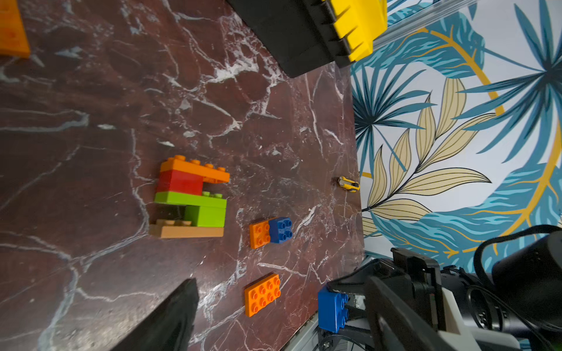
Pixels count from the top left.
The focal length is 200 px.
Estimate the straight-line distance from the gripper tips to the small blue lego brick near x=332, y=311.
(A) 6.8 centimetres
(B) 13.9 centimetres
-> (B)
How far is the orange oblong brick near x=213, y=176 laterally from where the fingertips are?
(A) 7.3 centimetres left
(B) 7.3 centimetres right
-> (A)
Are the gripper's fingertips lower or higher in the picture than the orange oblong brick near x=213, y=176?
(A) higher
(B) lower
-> (B)
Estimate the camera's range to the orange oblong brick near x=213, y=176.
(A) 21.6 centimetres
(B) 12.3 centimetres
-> (A)
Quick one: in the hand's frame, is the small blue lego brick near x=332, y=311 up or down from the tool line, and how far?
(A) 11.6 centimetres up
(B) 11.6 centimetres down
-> (B)
